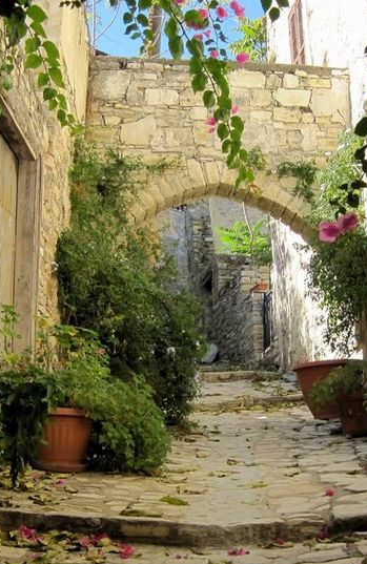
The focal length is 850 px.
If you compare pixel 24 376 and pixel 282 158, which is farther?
pixel 282 158

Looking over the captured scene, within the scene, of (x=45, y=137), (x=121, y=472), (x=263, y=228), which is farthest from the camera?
(x=263, y=228)

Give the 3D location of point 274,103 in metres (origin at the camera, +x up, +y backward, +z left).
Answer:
(1.97, -9.41, -1.01)

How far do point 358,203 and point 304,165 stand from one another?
24.0 feet

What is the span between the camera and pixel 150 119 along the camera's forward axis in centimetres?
917

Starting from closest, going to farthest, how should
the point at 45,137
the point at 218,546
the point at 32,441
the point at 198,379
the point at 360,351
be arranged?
the point at 218,546 < the point at 32,441 < the point at 45,137 < the point at 360,351 < the point at 198,379

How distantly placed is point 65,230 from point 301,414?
3057mm

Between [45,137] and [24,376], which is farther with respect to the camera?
[45,137]

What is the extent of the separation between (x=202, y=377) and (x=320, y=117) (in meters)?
4.50

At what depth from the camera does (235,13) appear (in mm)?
5649

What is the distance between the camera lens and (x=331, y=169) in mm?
8670

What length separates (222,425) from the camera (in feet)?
26.3

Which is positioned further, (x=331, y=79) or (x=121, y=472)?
(x=331, y=79)

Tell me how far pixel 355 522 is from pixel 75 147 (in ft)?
18.4

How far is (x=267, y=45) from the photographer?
14.1m

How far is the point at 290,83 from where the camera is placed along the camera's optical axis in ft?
31.2

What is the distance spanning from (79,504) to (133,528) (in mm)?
499

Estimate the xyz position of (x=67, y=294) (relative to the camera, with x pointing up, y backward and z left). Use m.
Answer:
(-0.11, -7.10, 0.97)

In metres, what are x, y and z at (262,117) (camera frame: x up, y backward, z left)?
(1.81, -9.36, -0.86)

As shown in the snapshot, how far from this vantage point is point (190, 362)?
752 cm

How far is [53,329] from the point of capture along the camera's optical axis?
21.0ft

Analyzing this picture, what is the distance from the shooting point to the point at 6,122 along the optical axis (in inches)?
215

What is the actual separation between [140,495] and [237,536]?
0.94 metres
